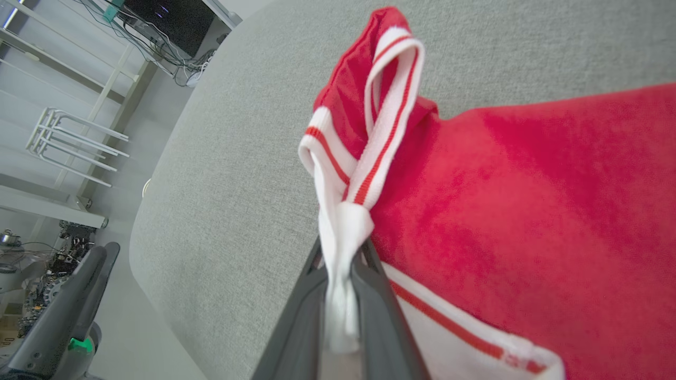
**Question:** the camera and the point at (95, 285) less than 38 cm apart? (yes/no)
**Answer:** Yes.

